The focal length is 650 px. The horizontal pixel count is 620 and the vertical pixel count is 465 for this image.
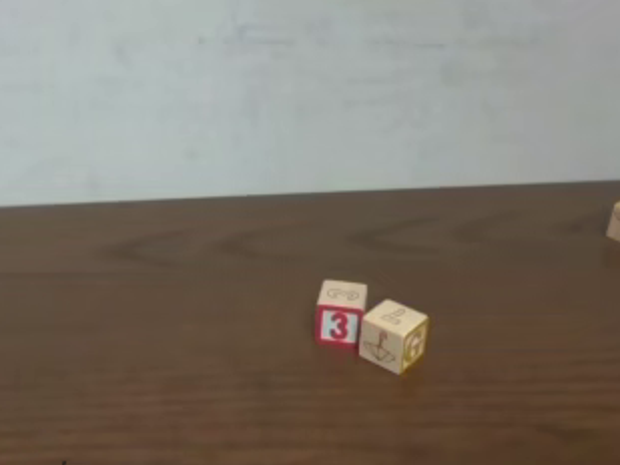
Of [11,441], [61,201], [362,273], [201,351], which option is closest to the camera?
[11,441]

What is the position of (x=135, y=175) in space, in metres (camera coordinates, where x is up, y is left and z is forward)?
(0.051, 0.158, 0.597)

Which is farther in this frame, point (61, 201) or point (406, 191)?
point (406, 191)

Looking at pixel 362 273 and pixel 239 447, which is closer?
pixel 239 447

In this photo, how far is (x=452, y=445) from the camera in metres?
0.337

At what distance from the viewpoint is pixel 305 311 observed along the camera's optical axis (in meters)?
0.450

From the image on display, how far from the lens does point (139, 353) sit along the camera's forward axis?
401 mm

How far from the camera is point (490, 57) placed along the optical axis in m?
0.613

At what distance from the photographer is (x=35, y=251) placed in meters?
0.514

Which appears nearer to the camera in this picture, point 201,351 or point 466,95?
point 201,351

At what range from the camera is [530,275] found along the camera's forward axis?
0.507m

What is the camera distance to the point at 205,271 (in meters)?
0.494

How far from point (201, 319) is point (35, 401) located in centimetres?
11.9

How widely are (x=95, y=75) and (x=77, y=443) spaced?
0.334 metres

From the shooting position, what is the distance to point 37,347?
0.403 m

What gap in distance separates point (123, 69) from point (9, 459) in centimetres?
34.5

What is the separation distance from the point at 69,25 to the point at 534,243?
16.67 inches

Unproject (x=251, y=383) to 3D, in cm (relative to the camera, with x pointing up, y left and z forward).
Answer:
(-8.9, 3.4, 37.9)

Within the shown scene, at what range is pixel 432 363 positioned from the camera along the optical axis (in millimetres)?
402

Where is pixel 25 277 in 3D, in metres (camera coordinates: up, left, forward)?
(-0.034, 0.210, 0.479)

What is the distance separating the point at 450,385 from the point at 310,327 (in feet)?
0.332

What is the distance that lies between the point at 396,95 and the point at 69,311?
34.8 cm

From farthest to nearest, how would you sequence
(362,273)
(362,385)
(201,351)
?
(362,273) → (201,351) → (362,385)
